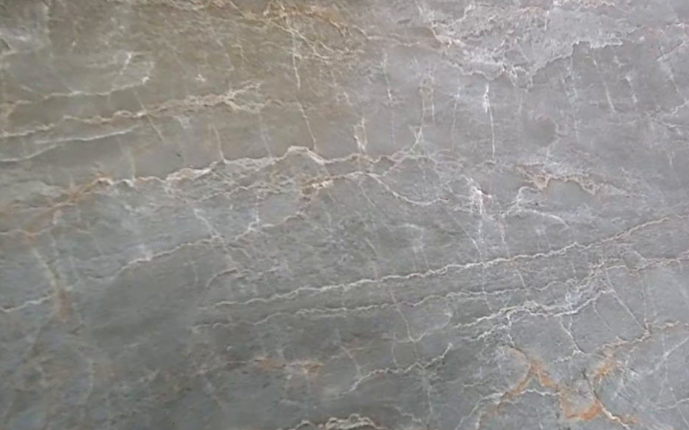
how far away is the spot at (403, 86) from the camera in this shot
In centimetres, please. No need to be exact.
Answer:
Approximately 19 cm.
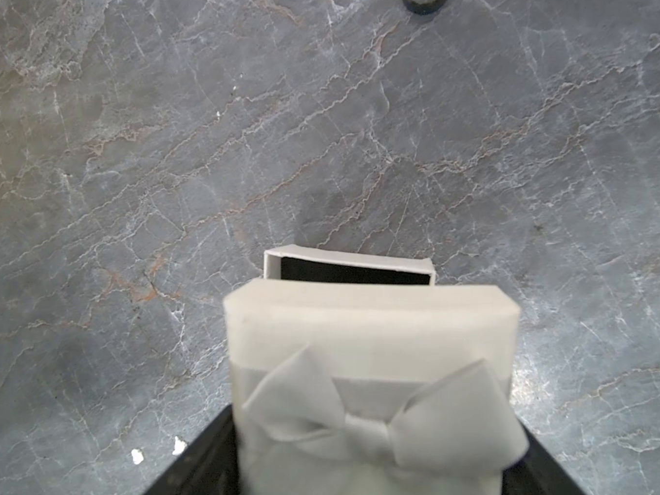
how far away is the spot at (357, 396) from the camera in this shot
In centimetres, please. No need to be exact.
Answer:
Approximately 8 cm.
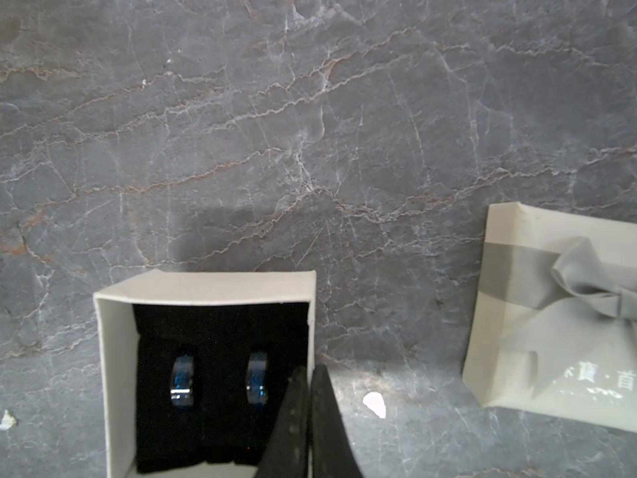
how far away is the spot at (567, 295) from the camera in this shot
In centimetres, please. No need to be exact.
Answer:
Approximately 10 cm.
